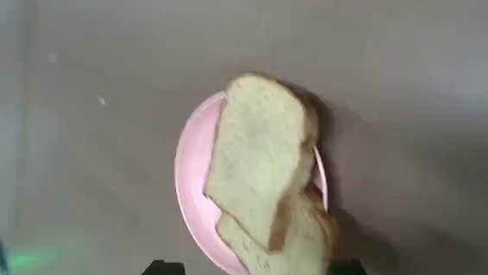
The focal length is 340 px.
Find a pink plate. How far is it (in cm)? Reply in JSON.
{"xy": [200, 213], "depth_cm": 40.6}
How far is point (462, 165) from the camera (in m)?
0.256
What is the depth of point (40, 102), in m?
0.651
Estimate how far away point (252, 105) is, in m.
0.303
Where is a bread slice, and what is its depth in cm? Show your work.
Position in the image: (262, 159)
Endpoints: (246, 230), (278, 83)
Span in the image = sqrt((278 - 246)**2 + (230 - 83)**2) = 150 px
Physical span ~ 14.0 cm
Distance = focal length * physical span / span in the image = 340 * 14.0 / 150 = 31.7 cm
